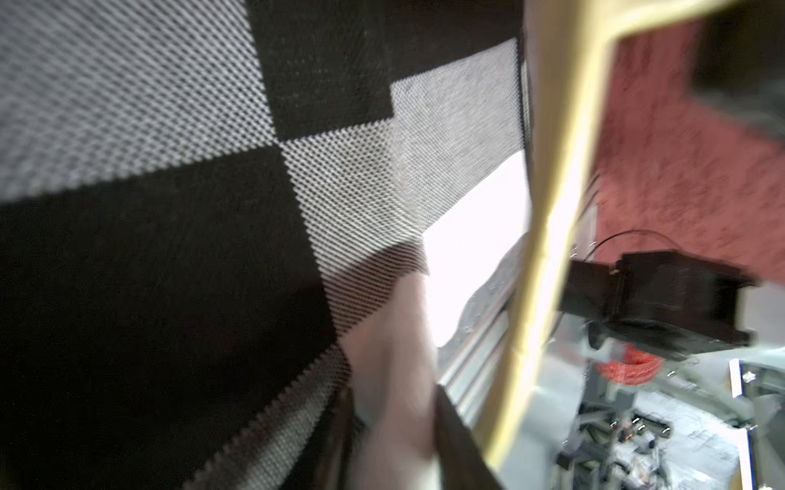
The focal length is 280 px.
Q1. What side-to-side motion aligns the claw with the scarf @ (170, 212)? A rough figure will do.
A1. 0.05 m left, more or less.

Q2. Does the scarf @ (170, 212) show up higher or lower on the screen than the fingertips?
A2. In the image, the scarf @ (170, 212) appears higher than the fingertips.

